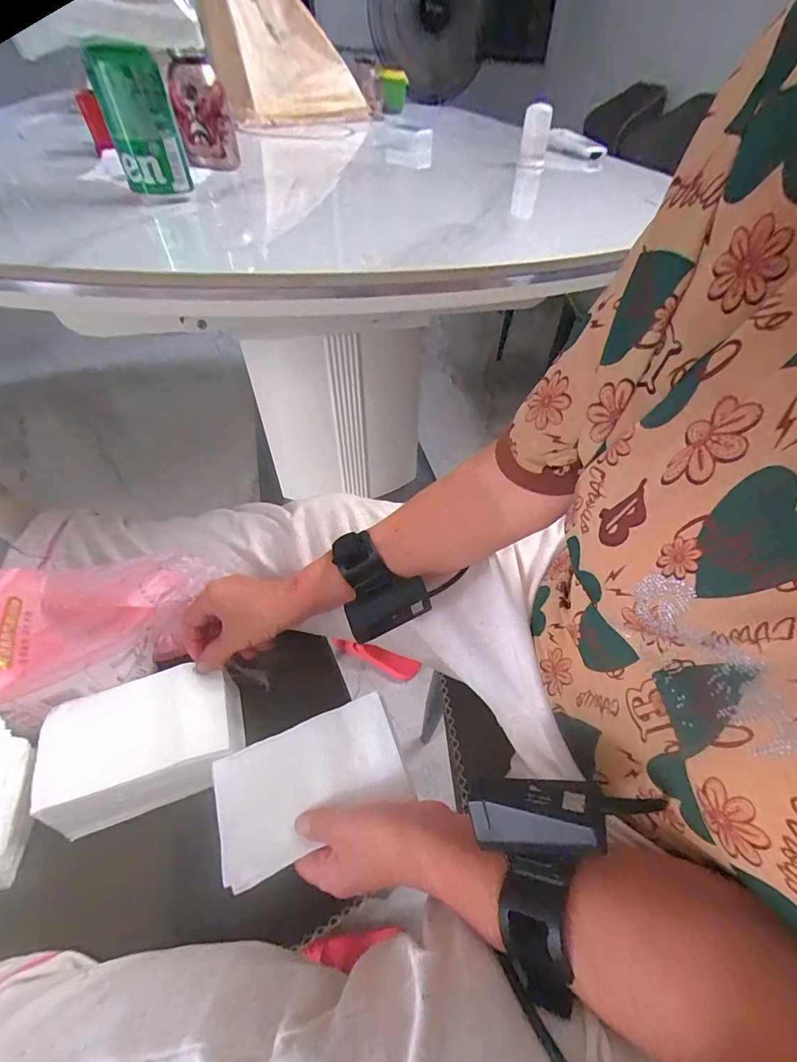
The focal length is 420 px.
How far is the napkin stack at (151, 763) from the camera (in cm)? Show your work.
Endpoints: (31, 785), (241, 709)
Actual span ≈ 19.7 cm
Apparent span = sqrt((241 - 31)^2 + (785 - 709)^2) = 223 px
Depth = focal length * actual span / apparent span = 420 * 19.7 / 223 = 37.1 cm
